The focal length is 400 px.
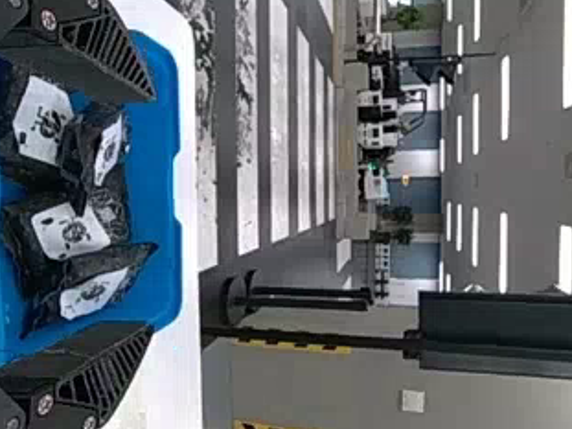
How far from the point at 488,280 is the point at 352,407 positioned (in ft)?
17.10

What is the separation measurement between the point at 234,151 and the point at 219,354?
131.3cm

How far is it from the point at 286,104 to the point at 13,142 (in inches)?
145.80

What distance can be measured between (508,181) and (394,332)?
4.27 metres

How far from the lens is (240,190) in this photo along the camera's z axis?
9.215ft

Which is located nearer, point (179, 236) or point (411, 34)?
point (179, 236)

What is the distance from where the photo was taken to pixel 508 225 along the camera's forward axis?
5672 mm

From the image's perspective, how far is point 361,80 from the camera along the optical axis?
6.72m

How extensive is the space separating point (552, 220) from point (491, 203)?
254.2cm

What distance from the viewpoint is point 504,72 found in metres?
5.87

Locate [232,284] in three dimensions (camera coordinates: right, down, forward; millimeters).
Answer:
(-351, 463, 2652)

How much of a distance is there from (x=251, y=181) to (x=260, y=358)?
4.130 feet

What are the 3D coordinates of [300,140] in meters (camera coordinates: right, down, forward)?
(0.166, -0.820, 4.428)

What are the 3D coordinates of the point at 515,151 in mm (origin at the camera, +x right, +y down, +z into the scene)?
(3218, -878, 5438)

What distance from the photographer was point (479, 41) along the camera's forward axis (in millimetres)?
6824

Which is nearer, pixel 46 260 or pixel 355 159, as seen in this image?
pixel 46 260

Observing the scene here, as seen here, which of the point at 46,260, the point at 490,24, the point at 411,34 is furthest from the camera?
the point at 411,34

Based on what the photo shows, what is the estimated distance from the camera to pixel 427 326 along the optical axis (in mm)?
1640

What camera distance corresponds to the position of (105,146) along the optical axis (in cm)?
38.1

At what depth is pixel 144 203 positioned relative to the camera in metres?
0.48

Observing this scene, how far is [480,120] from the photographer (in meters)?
7.46

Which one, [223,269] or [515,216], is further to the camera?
[515,216]

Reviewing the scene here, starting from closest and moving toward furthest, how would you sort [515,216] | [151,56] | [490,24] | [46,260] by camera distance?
1. [46,260]
2. [151,56]
3. [515,216]
4. [490,24]
